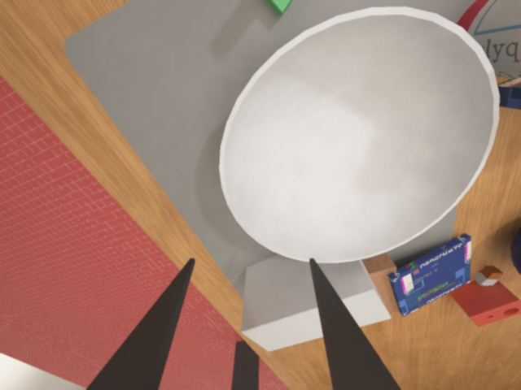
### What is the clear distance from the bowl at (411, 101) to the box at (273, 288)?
1.2 cm

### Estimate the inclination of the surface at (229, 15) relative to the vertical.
90 degrees

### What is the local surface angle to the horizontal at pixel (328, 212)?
42 degrees

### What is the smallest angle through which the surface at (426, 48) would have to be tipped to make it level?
66 degrees

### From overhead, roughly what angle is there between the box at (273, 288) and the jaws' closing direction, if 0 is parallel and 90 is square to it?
32 degrees

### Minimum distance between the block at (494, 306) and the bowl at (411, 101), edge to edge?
24.7 cm

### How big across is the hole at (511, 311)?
1.9 cm

